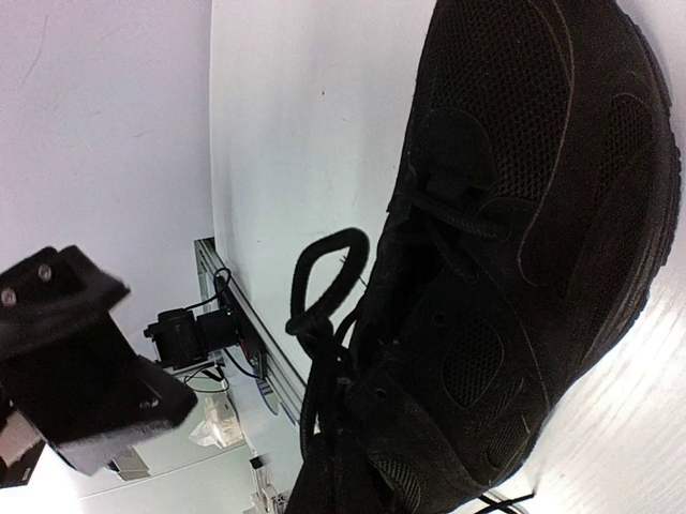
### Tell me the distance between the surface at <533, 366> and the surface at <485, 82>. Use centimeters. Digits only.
8.5

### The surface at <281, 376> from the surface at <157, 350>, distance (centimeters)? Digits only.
18.8

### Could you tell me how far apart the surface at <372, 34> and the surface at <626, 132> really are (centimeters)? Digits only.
17.8

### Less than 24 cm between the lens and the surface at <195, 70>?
no

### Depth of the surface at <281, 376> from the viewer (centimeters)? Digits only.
47.6

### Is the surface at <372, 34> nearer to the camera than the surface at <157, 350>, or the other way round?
surface at <372, 34>

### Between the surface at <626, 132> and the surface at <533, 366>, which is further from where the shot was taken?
surface at <533, 366>

